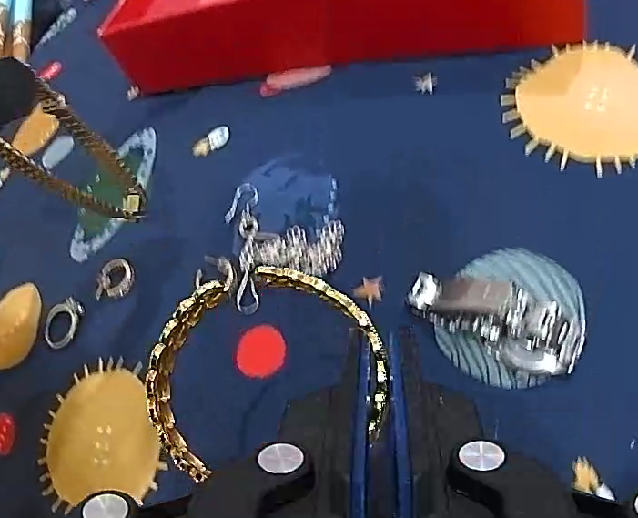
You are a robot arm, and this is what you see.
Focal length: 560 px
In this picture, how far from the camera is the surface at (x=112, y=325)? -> 9.2 inches
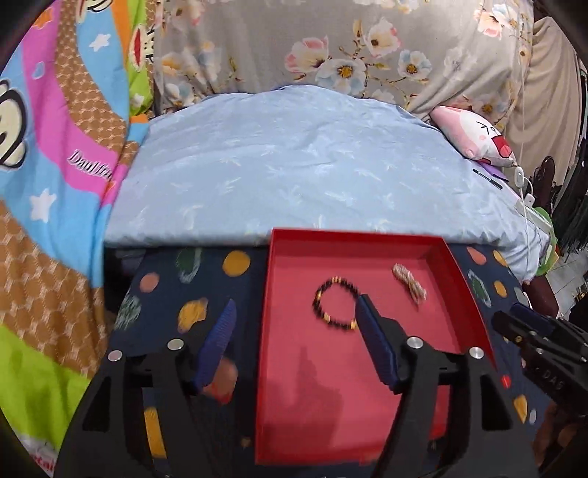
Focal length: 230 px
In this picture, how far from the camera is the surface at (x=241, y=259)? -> 11.4 inches
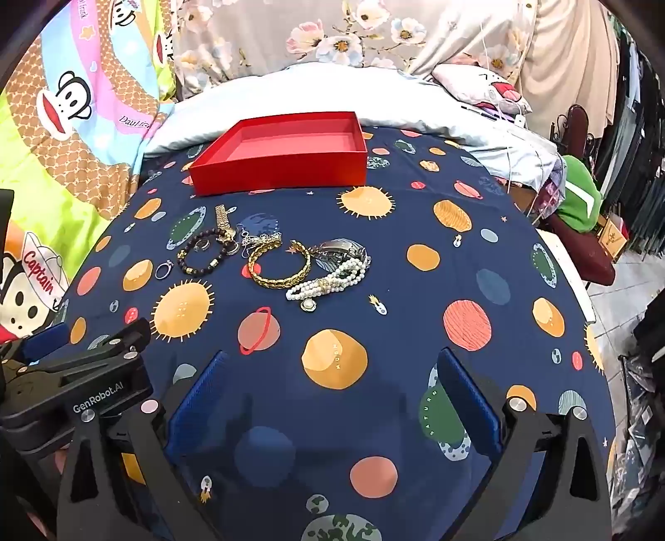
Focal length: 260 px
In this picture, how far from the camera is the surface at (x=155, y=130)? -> 19.6 inches
